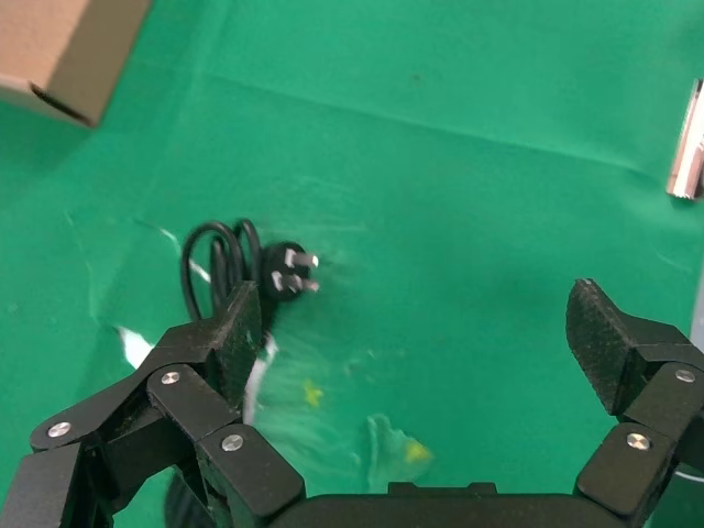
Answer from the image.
1. Guess how far the spot at (174,237) is from the lens. Report lengths in inches. Leave out the unit.
12.8
2. 6 inches — is the spot at (700,195) closer than that to the camera? Return a boolean.
false
3. Looking at this photo, what's the depth of the spot at (94,221)? Report lengths in inches. Leave out the unit.
13.3
4. Say the depth of the spot at (471,413). Report lengths in inches. Leave out the unit.
10.7
5. camera to the spot at (339,424) distance pls
Report lengths in inches. Leave out the unit.
11.1
6. Depth-wise, the spot at (166,369) or the spot at (442,278): which comes first?
spot at (166,369)
